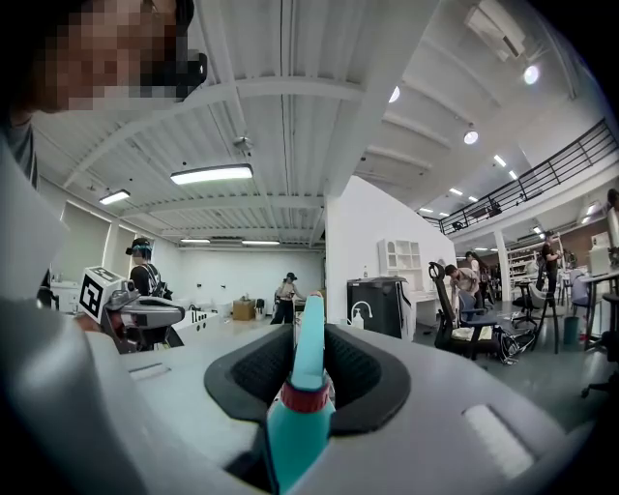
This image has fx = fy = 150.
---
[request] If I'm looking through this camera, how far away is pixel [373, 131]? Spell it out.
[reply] one hundred ten centimetres
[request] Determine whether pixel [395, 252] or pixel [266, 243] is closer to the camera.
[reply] pixel [395, 252]
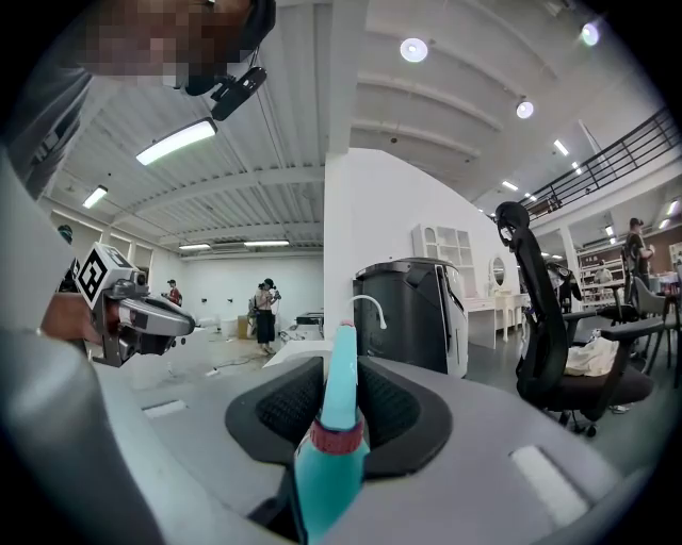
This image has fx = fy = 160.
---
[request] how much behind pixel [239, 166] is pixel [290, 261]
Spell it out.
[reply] three hundred seven centimetres
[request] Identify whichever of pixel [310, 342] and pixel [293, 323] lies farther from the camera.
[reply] pixel [293, 323]
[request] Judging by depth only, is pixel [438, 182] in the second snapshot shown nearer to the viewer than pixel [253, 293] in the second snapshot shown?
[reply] yes
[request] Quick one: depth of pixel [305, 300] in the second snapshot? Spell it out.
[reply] four hundred seventy-six centimetres
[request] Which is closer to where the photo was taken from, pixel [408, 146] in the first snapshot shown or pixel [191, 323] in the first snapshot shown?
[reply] pixel [191, 323] in the first snapshot shown
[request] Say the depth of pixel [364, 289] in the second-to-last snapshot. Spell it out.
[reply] one hundred sixty-seven centimetres
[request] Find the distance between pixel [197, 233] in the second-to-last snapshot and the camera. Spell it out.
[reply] four hundred seventeen centimetres
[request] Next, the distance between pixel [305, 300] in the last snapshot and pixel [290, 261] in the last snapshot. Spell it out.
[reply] one hundred thirty-one centimetres
